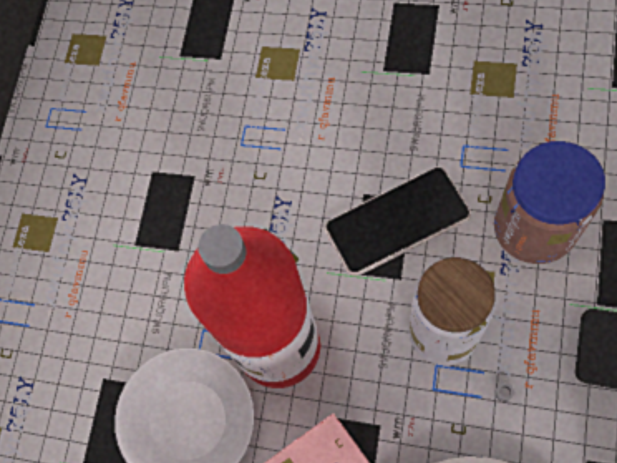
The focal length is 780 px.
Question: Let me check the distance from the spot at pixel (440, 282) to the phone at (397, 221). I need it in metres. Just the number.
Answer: 0.179

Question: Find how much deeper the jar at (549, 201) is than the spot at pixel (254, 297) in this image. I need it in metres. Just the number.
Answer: 0.157

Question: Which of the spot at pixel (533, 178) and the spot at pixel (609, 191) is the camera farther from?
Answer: spot at pixel (609, 191)

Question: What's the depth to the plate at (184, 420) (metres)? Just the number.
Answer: 0.785

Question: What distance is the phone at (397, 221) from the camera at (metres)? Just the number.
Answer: 0.837

